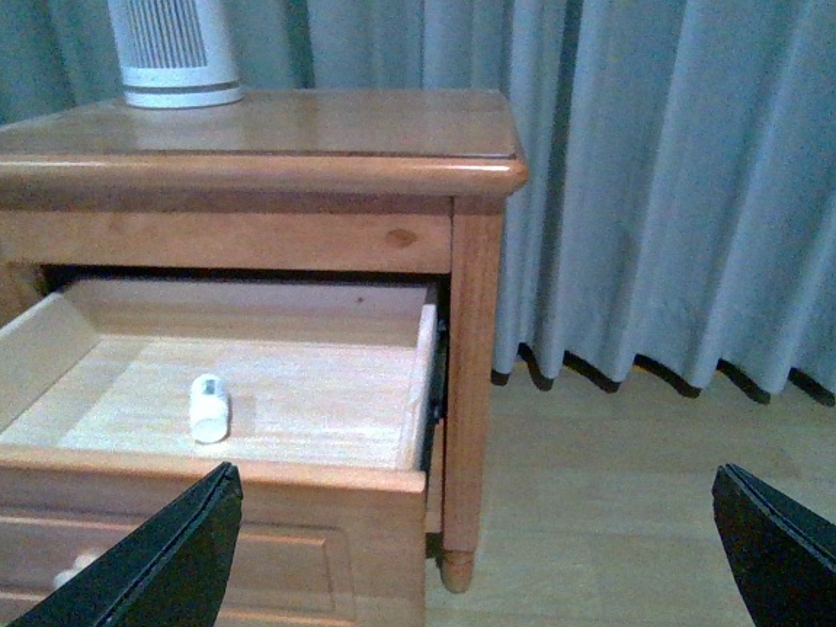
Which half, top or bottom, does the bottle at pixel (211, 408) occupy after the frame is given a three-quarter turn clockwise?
bottom
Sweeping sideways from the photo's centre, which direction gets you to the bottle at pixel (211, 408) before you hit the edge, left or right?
left
